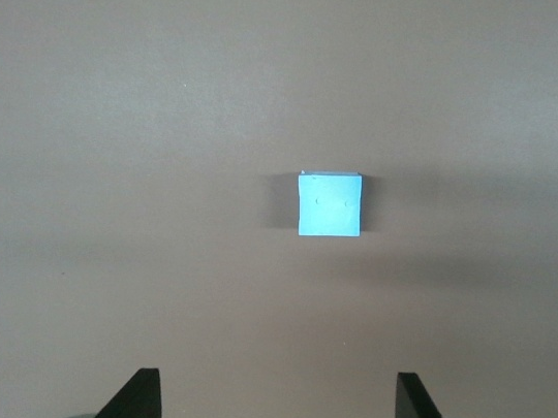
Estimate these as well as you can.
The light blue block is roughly 6cm across.
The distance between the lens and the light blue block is 39cm.
